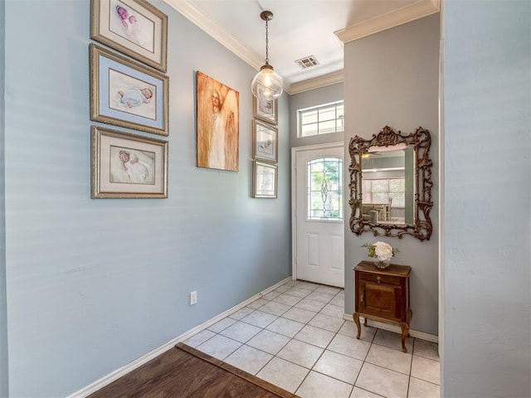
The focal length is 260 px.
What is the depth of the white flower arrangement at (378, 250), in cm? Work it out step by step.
Edge pixels: (363, 244), (394, 256)
Real size ≈ 30.4 cm
Apparent size = √((394 − 363)² + (256 − 244)²) = 33 px
Distance from the camera = focal length × real size / apparent size = 260 × 30.4 / 33 = 239.5 cm
